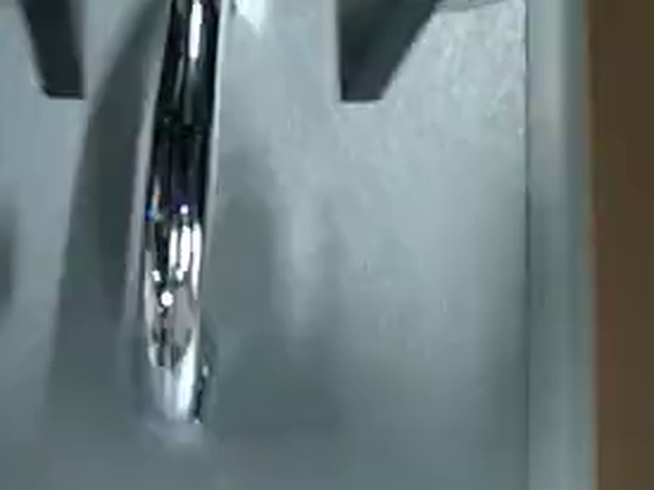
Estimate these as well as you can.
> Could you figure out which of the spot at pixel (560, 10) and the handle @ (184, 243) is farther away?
the spot at pixel (560, 10)
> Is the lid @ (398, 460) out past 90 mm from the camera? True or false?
true
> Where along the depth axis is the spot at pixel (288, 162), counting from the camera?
183 mm
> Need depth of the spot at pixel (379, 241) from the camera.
178 mm
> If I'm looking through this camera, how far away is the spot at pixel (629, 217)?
359 mm
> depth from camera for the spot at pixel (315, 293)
174 mm
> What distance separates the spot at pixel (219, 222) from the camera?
177 mm
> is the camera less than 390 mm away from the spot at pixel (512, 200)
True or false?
true
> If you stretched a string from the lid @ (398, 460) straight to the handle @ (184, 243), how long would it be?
55 mm
